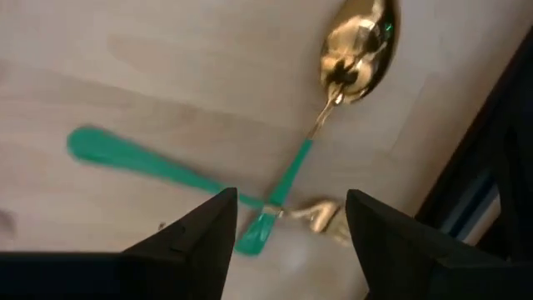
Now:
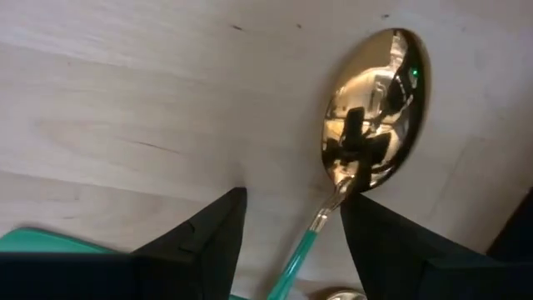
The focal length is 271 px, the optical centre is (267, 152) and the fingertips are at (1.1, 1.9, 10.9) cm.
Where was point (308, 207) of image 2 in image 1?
[305, 123]
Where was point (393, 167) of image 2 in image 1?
[367, 90]
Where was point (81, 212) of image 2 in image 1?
[130, 118]
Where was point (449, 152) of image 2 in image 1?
[413, 85]
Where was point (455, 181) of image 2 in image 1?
[417, 107]
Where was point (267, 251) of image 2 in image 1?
[271, 162]
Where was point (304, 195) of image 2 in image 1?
[301, 113]
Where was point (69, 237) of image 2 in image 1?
[118, 138]
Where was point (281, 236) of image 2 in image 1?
[282, 148]
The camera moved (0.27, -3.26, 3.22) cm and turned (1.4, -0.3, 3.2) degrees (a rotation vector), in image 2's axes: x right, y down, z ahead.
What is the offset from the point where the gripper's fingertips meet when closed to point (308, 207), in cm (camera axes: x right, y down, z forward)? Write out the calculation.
Match in image 1: (305, 123)
Lens distortion: small
With the camera's turn undone = (305, 123) rotated by (-1.4, 0.3, -3.2) degrees = (305, 128)
Disparity in y = 128 − 207 = -79 px
Pixels from centre = 128 − 152 = -24 px
Depth = (focal length × move down − pixels from centre × move ahead) ÷ disparity = (271 × (-3.26) − (-24) × 3.22) ÷ (-79) = (-883.46 − (-77.28)) ÷ (-79) = -806.18 ÷ (-79) = 10.2 cm
Right of the camera = (x − centre x) × depth ÷ focal length = (308 − 267) × 10.2 ÷ 271 = 1.5 cm
Down from the camera = (y − centre y) × depth ÷ focal length = (207 − 152) × 10.2 ÷ 271 = 2.1 cm
Offset = (right, down, depth) − fingertips = (1.5, 2.1, 10.2) − (1.1, 1.9, 10.9) = (0.4, 0.2, -0.7) cm
Between the fingers? yes
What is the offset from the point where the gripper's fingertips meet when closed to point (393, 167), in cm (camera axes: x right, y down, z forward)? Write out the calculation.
Match in image 1: (367, 90)
Lens distortion: small
With the camera's turn undone = (367, 90) rotated by (-1.4, 0.3, -3.2) degrees = (365, 91)
Disparity in y = 91 − 167 = -76 px
Pixels from centre = 91 − 152 = -61 px
Depth = (focal length × move down − pixels from centre × move ahead) ÷ disparity = (271 × (-3.26) − (-61) × 3.22) ÷ (-76) = (-883.46 − (-196.42)) ÷ (-76) = -687.04 ÷ (-76) = 9.0 cm
Right of the camera = (x − centre x) × depth ÷ focal length = (393 − 267) × 9.0 ÷ 271 = 4.2 cm
Down from the camera = (y − centre y) × depth ÷ focal length = (167 − 152) × 9.0 ÷ 271 = 0.5 cm
Offset = (right, down, depth) − fingertips = (4.2, 0.5, 9.0) − (1.1, 1.9, 10.9) = (3.1, -1.4, -1.9) cm
Between the fingers? no
